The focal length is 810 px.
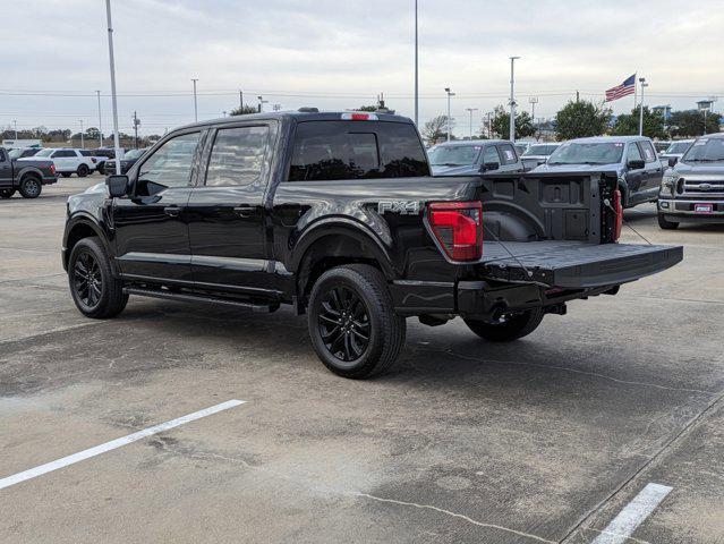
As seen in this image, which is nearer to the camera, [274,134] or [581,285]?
[581,285]

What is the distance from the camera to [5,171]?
96.2 feet

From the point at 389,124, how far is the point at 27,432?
3.89 m

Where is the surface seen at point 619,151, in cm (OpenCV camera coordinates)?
(545, -256, 1720)

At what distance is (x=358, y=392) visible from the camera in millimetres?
5594

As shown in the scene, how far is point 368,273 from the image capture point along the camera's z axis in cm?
572

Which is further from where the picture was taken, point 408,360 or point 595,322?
point 595,322

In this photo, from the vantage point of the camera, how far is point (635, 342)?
6891 millimetres

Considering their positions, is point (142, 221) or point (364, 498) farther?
point (142, 221)

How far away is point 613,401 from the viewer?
5.30m

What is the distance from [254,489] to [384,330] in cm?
183

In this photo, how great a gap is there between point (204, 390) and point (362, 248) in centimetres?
149

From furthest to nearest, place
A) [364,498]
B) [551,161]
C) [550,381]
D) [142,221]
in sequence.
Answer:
[551,161], [142,221], [550,381], [364,498]

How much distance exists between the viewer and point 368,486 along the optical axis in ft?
13.1

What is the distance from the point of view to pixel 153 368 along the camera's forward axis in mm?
6297

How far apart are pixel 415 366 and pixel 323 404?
3.72 ft

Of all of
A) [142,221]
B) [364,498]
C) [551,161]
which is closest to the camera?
[364,498]

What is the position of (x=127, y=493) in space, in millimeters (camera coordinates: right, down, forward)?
(-1144, 1080, 3961)

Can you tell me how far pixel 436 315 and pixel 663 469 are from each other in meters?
1.85

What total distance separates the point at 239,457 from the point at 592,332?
4006mm

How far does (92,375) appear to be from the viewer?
240 inches

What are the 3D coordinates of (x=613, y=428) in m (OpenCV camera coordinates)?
(1.48, 0.92, 4.79)

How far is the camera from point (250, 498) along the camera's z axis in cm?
389
